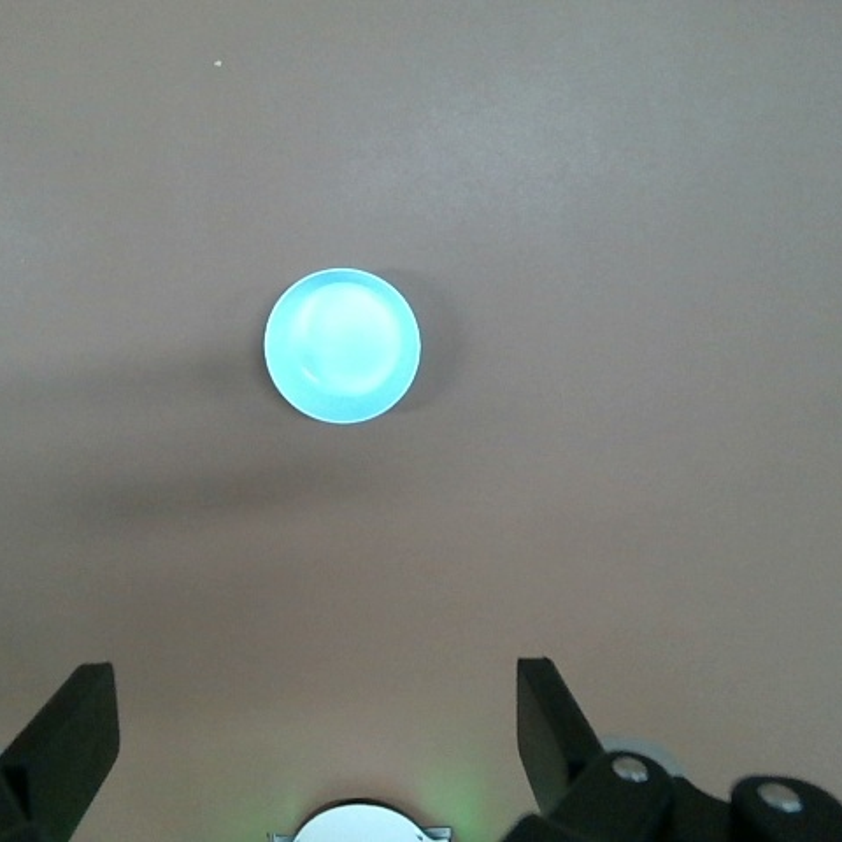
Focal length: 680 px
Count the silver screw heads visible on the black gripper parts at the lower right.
There are two silver screw heads.
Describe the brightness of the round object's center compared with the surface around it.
The center of the round object looks very bright and washed out, while the surrounding surface is much dimmer.
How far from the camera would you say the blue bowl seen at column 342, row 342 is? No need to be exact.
57 cm
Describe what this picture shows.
A light blue, round bowl sits on a plain grayish-brown surface, with black gripper fingers at the lower left and right and part of a white rounded object at the bottom edge.
